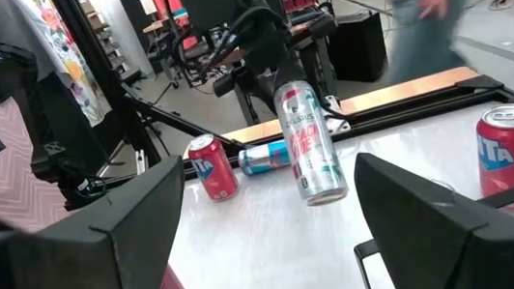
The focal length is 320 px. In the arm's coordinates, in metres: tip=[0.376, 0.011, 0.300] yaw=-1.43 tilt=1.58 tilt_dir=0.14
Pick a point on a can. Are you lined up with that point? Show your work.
Can: pixel (308, 140)
Going straight down, the gripper lands: below the picture
Offset right in the picture ~ 0.031 m
Offset up in the picture ~ 0.252 m
Picture right, in the arm's axes = (cos(yaw), sin(yaw)) = (cos(-1.43), sin(-1.43)) = (0.140, -0.990)
Picture up, in the arm's axes = (-sin(yaw), cos(yaw)) = (0.990, 0.140)
Move = offset right * picture right + offset up * picture up = 0.031 * (0.140, -0.990) + 0.252 * (0.990, 0.140) = (0.254, 0.005) m
Target = tip + move = (0.376, 0.011) + (0.254, 0.005) = (0.630, 0.016) m
Length of the move = sqrt(0.254**2 + 0.005**2) = 0.254 m
Lined up (within 0.02 m)? 0.254 >= 0.02, so no
